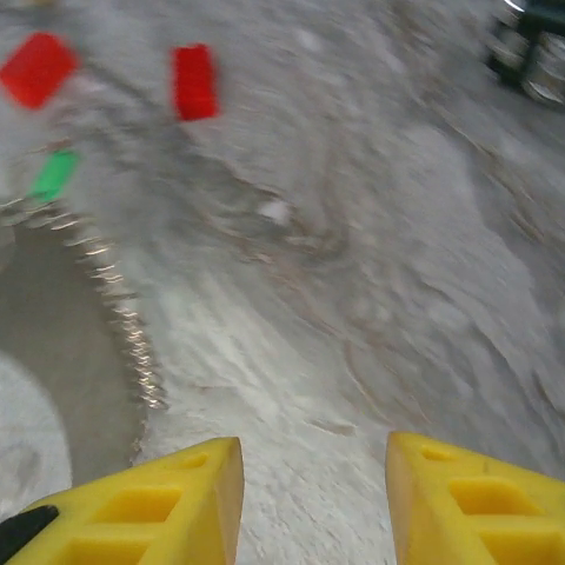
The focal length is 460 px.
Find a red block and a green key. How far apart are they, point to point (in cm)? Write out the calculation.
Red block: pixel (42, 64), depth ~ 37.9 cm
Green key: pixel (55, 173), depth ~ 35.0 cm
Gap in the image plane ~ 10.2 cm
Depth gap = 37.9 - 35.0 = 2.9 cm
Total distance = sqrt(gap in the image plane**2 + depth gap**2) = sqrt(10.2**2 + 2.9**2) = 10.6 cm
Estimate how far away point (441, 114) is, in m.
0.339
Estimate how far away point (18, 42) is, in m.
0.436
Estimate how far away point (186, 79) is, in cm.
35.7
